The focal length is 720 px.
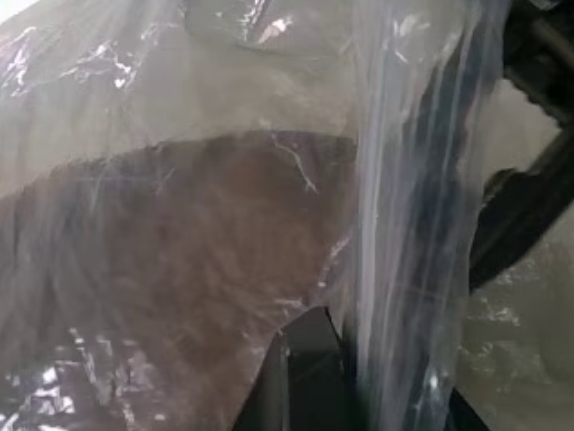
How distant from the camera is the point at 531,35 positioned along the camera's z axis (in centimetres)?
12.7

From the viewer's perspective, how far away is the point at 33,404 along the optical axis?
0.12 m

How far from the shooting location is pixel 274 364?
0.262ft

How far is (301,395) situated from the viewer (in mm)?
70

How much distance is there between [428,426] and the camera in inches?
2.61

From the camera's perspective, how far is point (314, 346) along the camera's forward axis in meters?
0.08

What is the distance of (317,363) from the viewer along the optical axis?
7.5cm

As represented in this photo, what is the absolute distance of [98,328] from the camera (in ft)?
0.41
